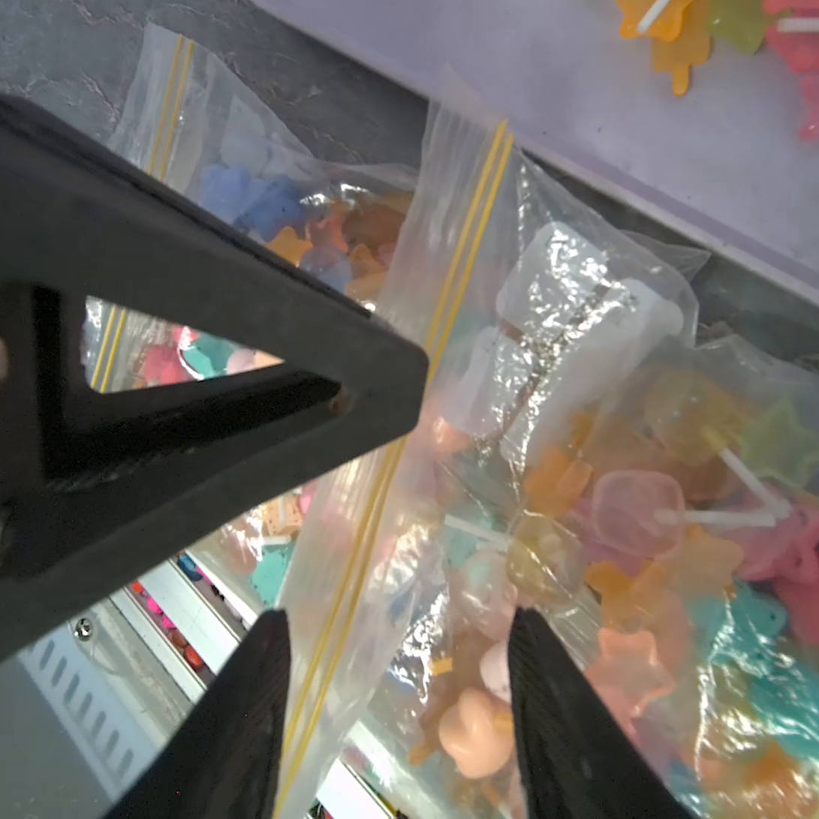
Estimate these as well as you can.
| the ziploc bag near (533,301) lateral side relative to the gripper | right |
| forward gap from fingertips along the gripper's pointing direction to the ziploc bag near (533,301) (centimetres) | 6 |
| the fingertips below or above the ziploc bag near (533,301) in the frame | below |
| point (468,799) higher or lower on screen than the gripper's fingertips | lower |
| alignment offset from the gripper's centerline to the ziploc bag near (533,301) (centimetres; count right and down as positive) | [4, -4] |
